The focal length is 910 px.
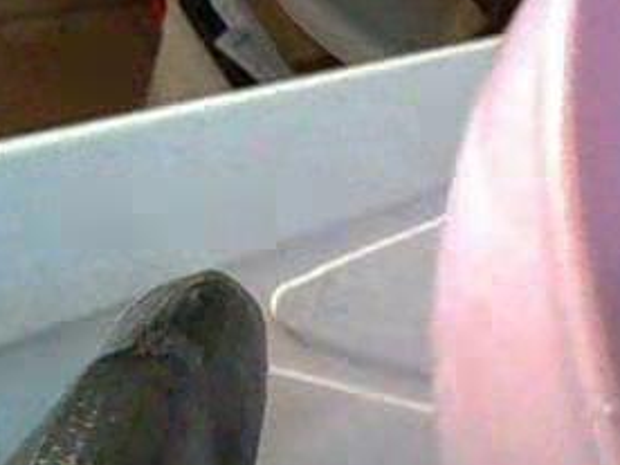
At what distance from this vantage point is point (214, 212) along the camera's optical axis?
0.139 meters

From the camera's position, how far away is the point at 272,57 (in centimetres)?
77.1

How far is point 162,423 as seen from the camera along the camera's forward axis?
0.071 m

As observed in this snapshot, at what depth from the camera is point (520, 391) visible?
0.077m

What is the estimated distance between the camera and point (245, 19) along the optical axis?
2.583ft

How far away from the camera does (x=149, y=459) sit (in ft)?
0.220

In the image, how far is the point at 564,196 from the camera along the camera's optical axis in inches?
2.93

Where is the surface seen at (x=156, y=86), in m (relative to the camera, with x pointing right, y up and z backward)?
(-0.139, 0.134, -0.869)

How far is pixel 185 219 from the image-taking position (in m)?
0.136

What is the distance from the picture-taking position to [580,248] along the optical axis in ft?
0.240

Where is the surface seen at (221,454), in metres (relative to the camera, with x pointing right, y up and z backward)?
(-0.008, -0.020, -0.084)

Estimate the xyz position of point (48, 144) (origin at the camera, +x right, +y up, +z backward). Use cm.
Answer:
(-3.4, 1.2, -12.7)
